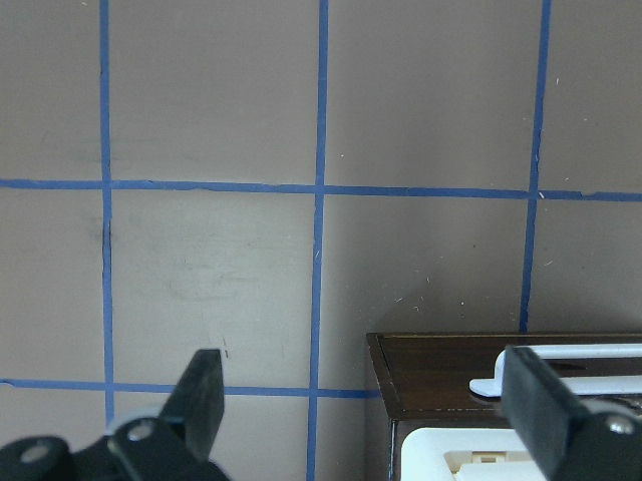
Question: With respect to the gripper, is the white bar handle at (607,385) located on the left or on the right?
Answer: Right

Question: how far in front of the tool tip is the white bar handle at (607,385), along the approach
Answer: Roughly 7.1 inches

